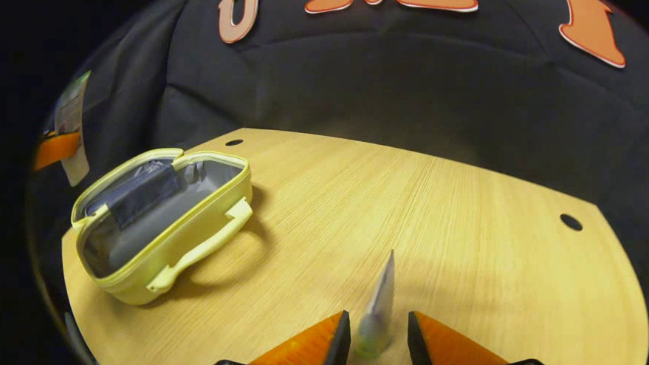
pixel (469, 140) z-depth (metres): 0.437
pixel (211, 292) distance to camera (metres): 0.212
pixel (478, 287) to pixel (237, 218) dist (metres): 0.263
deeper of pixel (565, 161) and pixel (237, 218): pixel (565, 161)
